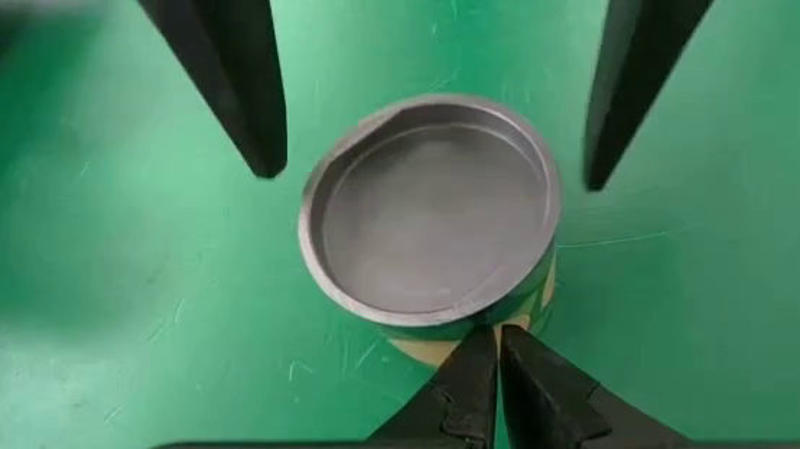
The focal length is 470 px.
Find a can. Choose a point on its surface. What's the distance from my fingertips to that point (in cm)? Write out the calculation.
Where the fingertips would meet: at (498, 344), depth: about 11.0 cm
Can: at (429, 212), depth: about 11.0 cm
Forward = object depth - fingertip depth = 11.0 - 11.0 = 0.0 cm
Right of the fingertips: about -1.6 cm
Down from the fingertips: about -3.1 cm
Distance = sqrt(forward^2 + right^2 + down^2) = sqrt(0.0^2 + (-1.6)^2 + (-3.1)^2) = 3.5 cm
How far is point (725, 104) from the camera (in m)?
0.171
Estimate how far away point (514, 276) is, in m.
0.096
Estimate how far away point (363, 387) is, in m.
0.150
